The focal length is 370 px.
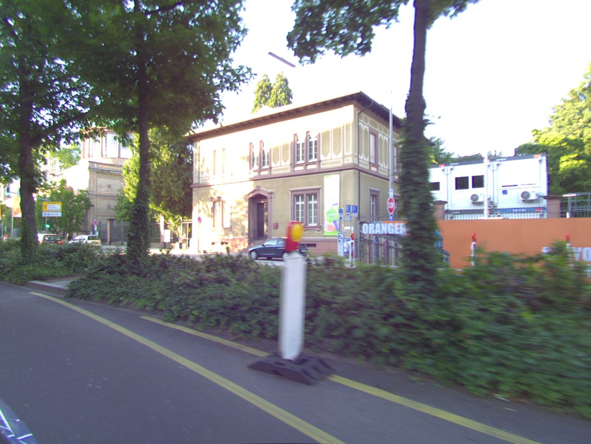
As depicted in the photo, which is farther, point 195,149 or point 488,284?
point 195,149

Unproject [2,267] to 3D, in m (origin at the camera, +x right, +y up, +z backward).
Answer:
(-9.06, -1.37, -11.18)

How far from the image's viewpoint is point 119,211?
44125mm

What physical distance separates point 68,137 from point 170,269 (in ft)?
22.7

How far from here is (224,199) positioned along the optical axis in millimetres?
31274

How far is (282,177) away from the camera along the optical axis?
2739 centimetres

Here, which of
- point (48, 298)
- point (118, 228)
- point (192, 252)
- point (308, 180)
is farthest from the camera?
point (118, 228)

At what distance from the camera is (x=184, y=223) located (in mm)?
35697

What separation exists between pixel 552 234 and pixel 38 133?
16.6 meters

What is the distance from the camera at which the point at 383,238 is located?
49.4 ft

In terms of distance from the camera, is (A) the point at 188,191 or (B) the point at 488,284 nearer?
(B) the point at 488,284

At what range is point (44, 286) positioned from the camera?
29.7 ft

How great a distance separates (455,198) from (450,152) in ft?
112

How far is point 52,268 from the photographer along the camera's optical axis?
10.9m

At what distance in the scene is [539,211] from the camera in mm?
19737

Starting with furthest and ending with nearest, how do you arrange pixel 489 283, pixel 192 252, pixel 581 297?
pixel 192 252
pixel 489 283
pixel 581 297

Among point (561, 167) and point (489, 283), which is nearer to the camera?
point (489, 283)

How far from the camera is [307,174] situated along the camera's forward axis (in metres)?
26.2

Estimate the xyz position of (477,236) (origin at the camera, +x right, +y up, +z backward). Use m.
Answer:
(6.37, -0.50, -13.11)

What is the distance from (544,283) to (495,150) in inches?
2720

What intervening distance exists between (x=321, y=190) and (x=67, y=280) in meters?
17.9

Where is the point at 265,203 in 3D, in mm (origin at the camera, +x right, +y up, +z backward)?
(-2407, 1453, -29444)

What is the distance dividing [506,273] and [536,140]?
28.4m
